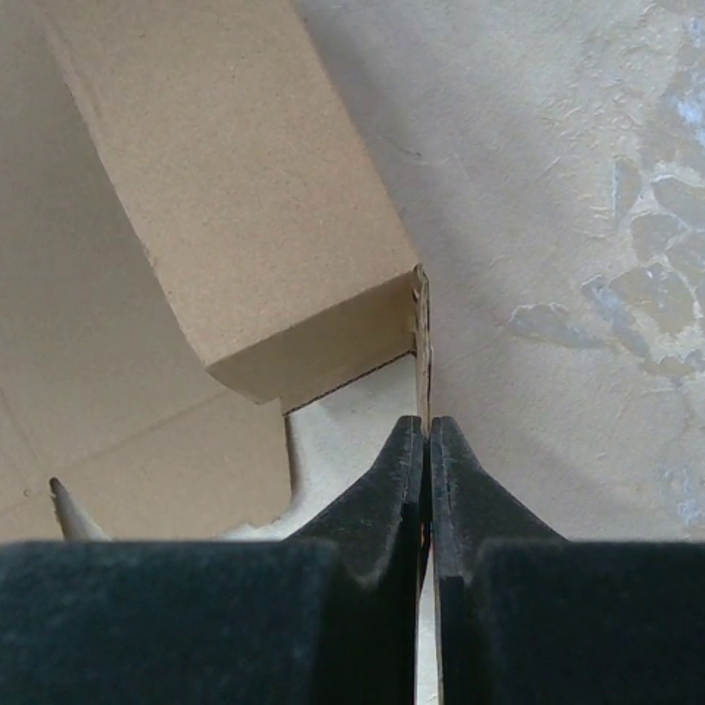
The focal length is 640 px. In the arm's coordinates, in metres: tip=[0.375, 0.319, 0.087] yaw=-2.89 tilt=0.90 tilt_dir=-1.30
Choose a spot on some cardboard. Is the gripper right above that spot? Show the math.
Cardboard: at (12, 367)
Going straight down, the gripper lands at: (433, 406)
Error right in the image ≈ -0.150 m
Error up in the image ≈ 0.013 m
Image right, in the arm's axes = (cos(yaw), sin(yaw)) = (cos(-2.89), sin(-2.89)) = (-0.969, -0.249)
Image up, in the arm's axes = (-sin(yaw), cos(yaw)) = (0.249, -0.969)
Move = error right × image right + error up × image up = -0.150 × (-0.969, -0.249) + 0.013 × (0.249, -0.969) = (0.149, 0.025) m
Goal = tip + move = (0.375, 0.319) + (0.149, 0.025) = (0.524, 0.344) m
Distance to move = √(0.149² + 0.025²) = 0.151 m
Lined up (within 0.02 m)? 0.151 ≥ 0.02, so no
